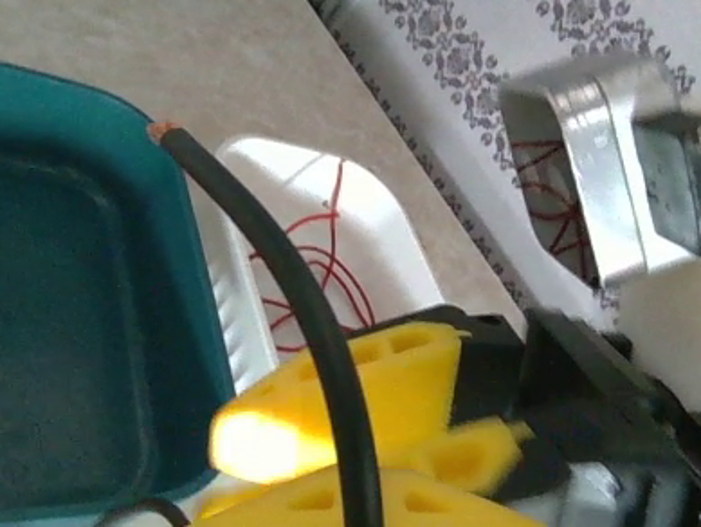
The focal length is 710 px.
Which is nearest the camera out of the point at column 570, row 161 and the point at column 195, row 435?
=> point at column 570, row 161
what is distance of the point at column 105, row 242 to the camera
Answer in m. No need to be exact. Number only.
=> 0.43
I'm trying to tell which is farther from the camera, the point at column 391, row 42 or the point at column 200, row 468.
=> point at column 391, row 42
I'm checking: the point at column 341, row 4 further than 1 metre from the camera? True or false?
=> False.
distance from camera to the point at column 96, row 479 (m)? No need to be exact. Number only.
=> 0.34
